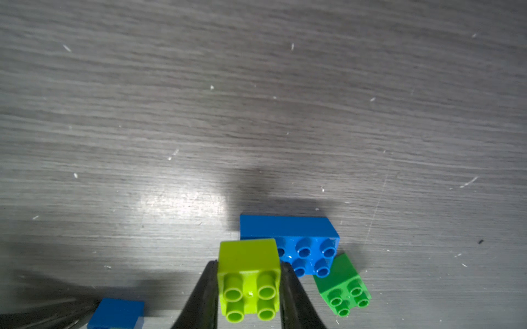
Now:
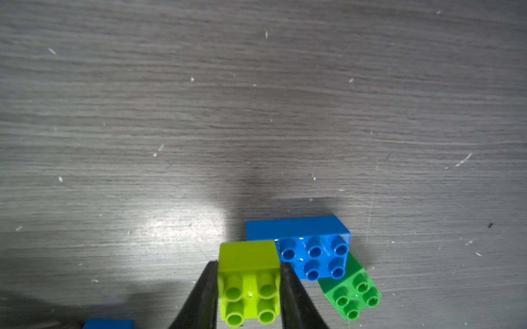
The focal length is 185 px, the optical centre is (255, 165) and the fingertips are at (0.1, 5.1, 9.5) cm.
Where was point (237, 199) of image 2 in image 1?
[247, 204]
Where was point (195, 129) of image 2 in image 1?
[211, 137]
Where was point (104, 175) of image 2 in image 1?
[119, 174]
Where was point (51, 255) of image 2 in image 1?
[67, 242]
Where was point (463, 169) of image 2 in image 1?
[466, 191]
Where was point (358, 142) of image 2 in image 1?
[370, 159]
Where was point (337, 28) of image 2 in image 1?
[366, 45]
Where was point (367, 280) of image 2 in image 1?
[360, 286]
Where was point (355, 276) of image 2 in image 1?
[350, 281]
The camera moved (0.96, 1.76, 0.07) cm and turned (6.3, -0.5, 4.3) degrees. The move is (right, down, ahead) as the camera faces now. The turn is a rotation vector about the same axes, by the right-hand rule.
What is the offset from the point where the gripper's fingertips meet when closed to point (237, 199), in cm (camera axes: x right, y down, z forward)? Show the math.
Same point in image 1: (247, 204)
Lens distortion: small
Corrected for the turn = (247, 204) rotated by (-6.3, 0.5, -4.3) degrees = (252, 226)
Parallax in y = 226 - 199 = 27 px
Pixels from centre = 226 - 165 = 61 px
Depth = (focal length * move down - pixels from centre * move ahead) / parallax = (185 * 1.76 - 61 * 0.07) / 27 = (325.6 - 4.27) / 27 = 321.33 / 27 = 11.9 cm
Right of the camera ~ -1.1 cm
Down from the camera ~ 2.0 cm
From the fingertips = (right, down, depth) - fingertips = (-1.1, 2.0, 11.9) - (0.1, 5.1, 9.5) = (-1.2, -3.1, 2.4) cm
Between the fingers? no
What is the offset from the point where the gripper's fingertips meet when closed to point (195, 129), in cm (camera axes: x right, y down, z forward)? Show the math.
Same point in image 1: (211, 137)
Lens distortion: small
Corrected for the turn = (211, 137) rotated by (-6.3, 0.5, -4.3) degrees = (212, 161)
Parallax in y = 161 - 129 = 32 px
Pixels from centre = 161 - 165 = -4 px
Depth = (focal length * move down - pixels from centre * move ahead) / parallax = (185 * 1.76 - (-4) * 0.07) / 32 = (325.6 - (-0.28)) / 32 = 325.88 / 32 = 10.2 cm
Right of the camera ~ -3.3 cm
Down from the camera ~ -1.8 cm
From the fingertips = (right, down, depth) - fingertips = (-3.3, -1.8, 10.2) - (0.1, 5.1, 9.5) = (-3.4, -6.9, 0.7) cm
Between the fingers? no
